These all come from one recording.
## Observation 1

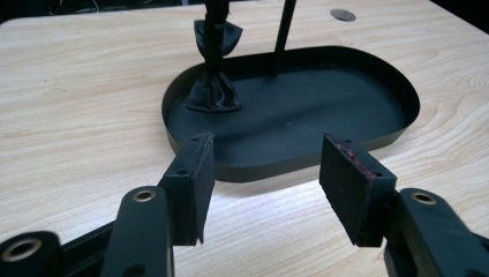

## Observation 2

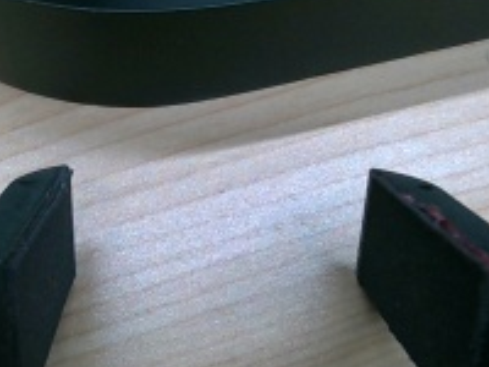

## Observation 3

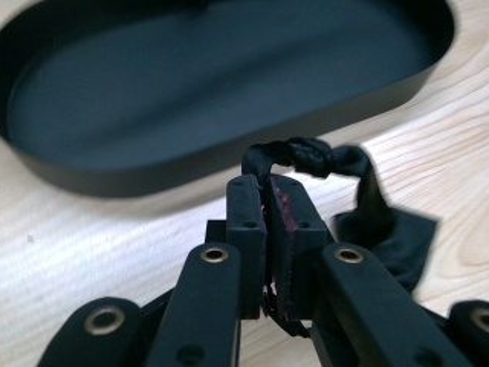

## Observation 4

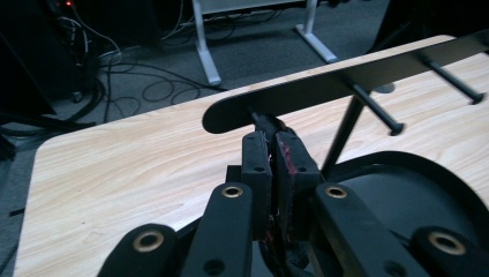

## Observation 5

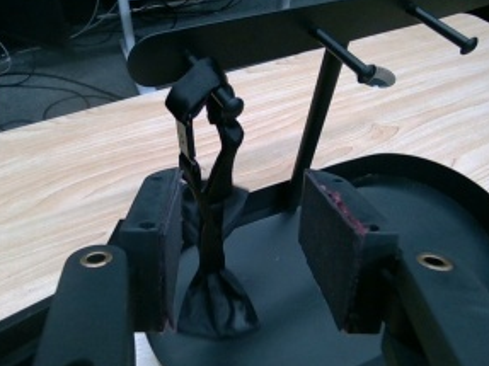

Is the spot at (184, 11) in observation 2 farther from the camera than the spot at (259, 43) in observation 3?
No.

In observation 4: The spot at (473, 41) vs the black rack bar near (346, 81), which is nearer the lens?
The black rack bar near (346, 81).

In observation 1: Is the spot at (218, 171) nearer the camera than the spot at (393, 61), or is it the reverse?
The spot at (218, 171).

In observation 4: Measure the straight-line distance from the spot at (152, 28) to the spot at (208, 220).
Approximately 58.6 inches.

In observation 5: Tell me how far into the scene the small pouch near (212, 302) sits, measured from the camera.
Approximately 8.5 inches.

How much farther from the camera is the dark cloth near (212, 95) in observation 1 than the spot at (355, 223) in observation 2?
3.9 inches.

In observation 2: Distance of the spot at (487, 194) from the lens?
Approximately 4.9 inches.

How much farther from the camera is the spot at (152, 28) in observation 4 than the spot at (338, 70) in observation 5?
43.7 inches.

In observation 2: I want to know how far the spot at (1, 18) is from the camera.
Approximately 4.0 inches.

